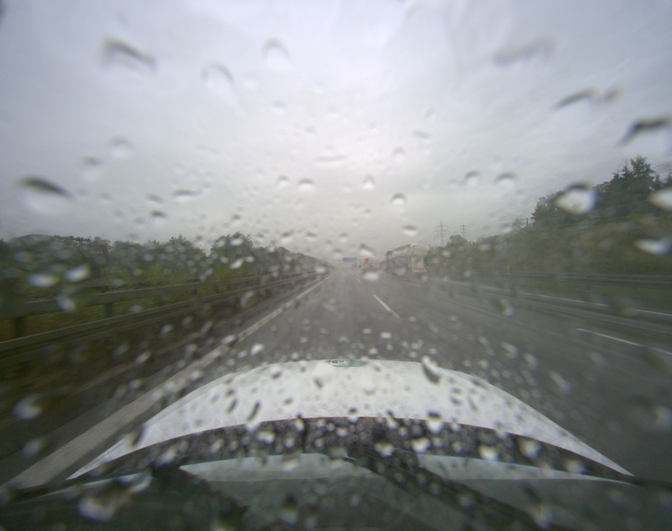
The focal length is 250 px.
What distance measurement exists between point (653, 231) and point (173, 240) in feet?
194

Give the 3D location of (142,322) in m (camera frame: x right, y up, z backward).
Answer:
(-3.89, -1.13, -4.95)

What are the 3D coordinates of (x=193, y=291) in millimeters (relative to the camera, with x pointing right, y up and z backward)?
(-4434, -827, -7558)

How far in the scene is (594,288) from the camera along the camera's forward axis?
12.5 m

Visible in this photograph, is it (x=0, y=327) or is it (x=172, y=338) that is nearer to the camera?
(x=0, y=327)

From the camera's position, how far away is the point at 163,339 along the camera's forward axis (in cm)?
559

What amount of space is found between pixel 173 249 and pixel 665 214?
54642 mm

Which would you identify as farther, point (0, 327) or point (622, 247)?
point (622, 247)

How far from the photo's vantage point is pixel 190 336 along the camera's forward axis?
5.88 meters

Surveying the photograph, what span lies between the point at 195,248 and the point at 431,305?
146ft

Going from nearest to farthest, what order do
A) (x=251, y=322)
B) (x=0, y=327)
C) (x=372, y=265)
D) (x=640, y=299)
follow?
1. (x=0, y=327)
2. (x=251, y=322)
3. (x=640, y=299)
4. (x=372, y=265)

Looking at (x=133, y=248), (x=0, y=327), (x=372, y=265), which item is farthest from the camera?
(x=133, y=248)

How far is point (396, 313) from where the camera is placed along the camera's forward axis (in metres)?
7.76

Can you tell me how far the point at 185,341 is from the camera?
561 centimetres

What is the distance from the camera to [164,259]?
131ft

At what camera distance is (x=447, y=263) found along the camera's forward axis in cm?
2348

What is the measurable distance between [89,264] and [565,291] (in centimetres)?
4449

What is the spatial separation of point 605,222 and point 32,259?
52531mm

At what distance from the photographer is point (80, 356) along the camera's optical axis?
3.97 meters

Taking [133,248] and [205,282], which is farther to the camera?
[133,248]

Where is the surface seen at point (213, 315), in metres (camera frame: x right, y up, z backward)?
(-3.93, -1.58, -7.77)

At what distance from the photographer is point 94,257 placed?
3205cm

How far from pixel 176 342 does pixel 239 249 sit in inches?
2828
